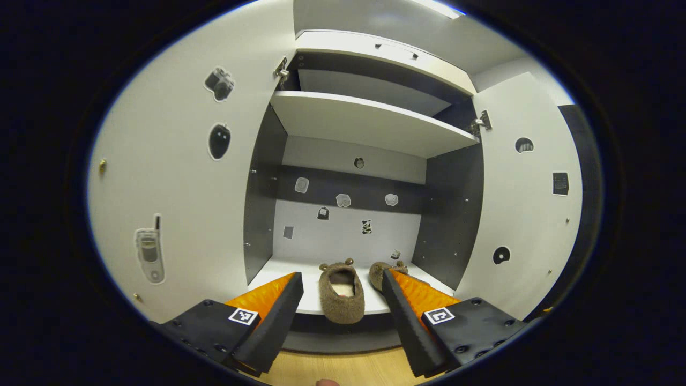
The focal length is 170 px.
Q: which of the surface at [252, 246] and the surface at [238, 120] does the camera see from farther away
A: The surface at [252, 246]
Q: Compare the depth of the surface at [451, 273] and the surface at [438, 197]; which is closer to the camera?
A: The surface at [451, 273]
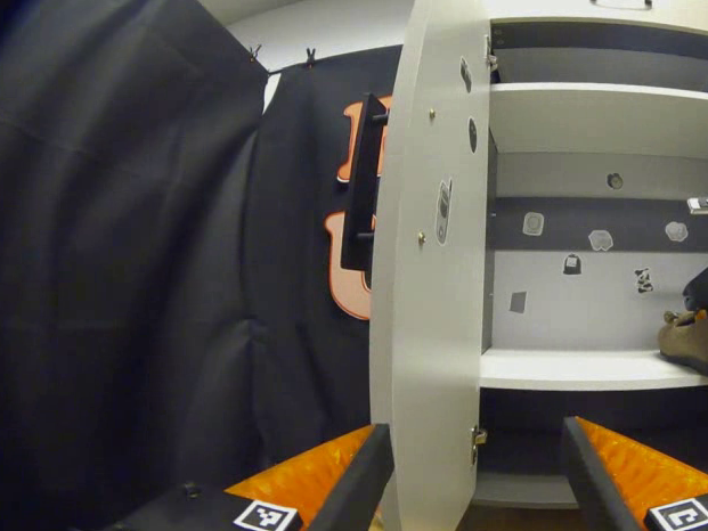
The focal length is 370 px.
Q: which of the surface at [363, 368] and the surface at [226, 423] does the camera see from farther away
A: The surface at [363, 368]
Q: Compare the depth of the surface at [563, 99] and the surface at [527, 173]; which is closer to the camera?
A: The surface at [563, 99]
